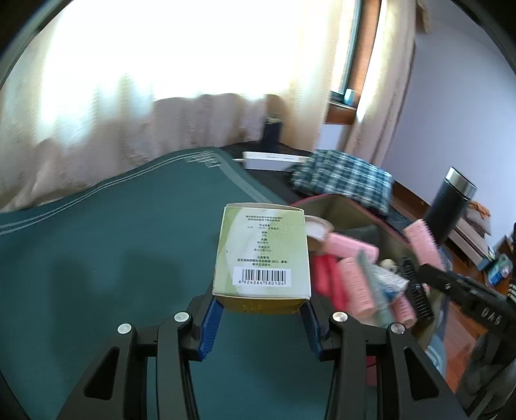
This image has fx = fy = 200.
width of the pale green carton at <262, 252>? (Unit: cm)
4.4 centimetres
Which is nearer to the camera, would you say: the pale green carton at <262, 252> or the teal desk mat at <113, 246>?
the pale green carton
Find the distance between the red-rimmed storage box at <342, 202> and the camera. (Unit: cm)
31.5 centimetres
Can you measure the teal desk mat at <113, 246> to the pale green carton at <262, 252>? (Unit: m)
0.267 metres
